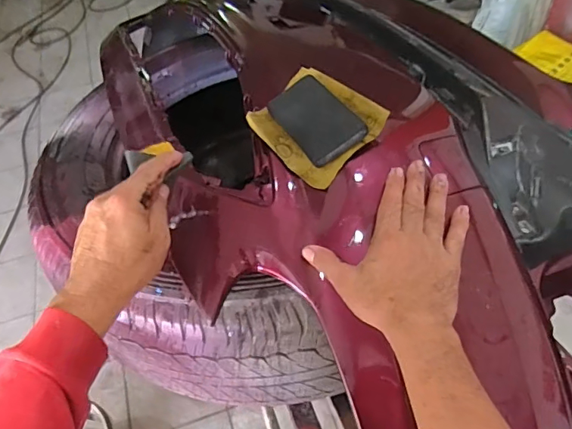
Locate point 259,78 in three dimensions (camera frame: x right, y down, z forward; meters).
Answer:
(-0.036, -0.186, 0.652)

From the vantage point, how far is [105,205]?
0.406 m

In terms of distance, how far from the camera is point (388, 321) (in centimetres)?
40.5

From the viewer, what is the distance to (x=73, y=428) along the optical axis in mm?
349

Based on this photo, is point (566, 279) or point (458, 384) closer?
point (458, 384)

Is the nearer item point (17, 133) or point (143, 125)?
point (143, 125)

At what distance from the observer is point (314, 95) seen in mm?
558

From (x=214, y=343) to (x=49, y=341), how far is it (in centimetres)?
21.5

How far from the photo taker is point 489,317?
17.87 inches

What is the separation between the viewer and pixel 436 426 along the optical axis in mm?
343

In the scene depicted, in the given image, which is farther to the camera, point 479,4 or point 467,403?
point 479,4

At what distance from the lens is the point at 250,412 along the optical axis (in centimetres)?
148.3

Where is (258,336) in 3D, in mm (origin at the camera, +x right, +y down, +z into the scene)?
(-31, 136, 528)

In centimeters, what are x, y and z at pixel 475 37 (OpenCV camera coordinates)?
(32.2, -30.2, 80.8)

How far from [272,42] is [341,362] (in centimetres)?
46.2

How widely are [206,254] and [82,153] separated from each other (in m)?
0.363

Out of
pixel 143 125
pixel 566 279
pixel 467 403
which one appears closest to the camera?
pixel 467 403

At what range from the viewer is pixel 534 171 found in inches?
22.39

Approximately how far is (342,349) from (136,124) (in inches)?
17.10

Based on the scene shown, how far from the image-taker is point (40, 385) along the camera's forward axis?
1.103ft

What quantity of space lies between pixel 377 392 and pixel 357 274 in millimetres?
114

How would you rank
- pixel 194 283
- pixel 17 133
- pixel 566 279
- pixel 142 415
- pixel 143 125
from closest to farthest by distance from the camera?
pixel 194 283, pixel 566 279, pixel 143 125, pixel 142 415, pixel 17 133

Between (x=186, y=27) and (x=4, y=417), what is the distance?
131.9 cm
